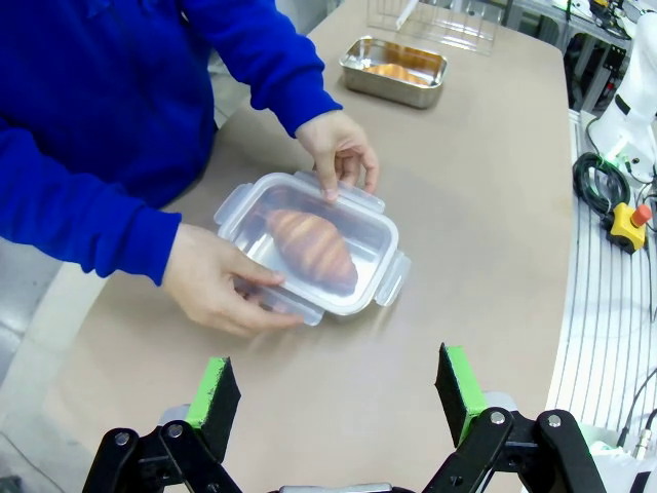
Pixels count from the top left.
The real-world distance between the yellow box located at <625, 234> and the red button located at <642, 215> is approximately 2 in.
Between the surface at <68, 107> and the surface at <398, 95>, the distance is 20 in.
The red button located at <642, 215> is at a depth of 22 in.
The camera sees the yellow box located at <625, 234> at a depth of 23 in.
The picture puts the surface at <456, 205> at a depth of 20 in.
